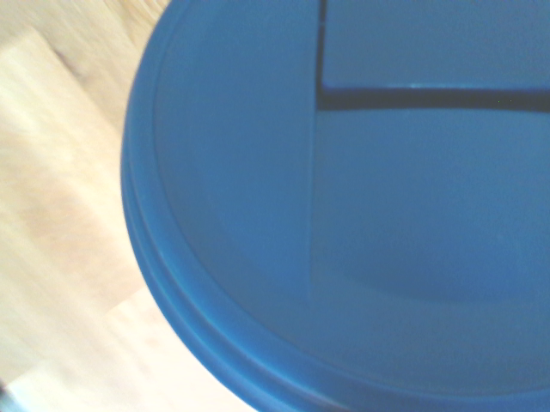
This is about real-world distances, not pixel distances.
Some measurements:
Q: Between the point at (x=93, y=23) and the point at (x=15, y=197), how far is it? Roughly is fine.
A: Straight line: 145 mm.
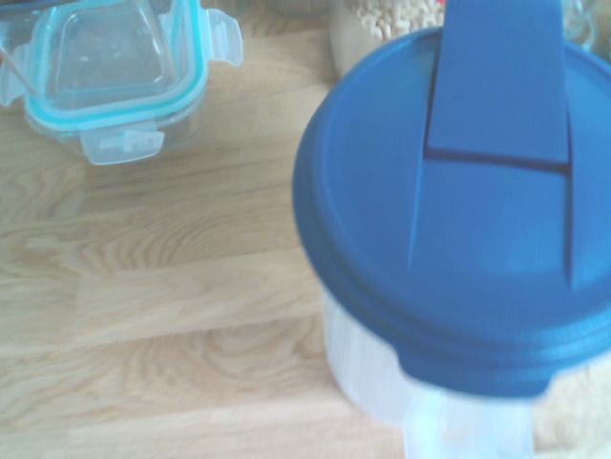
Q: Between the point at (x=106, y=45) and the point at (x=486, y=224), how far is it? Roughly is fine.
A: Straight line: 324 mm.
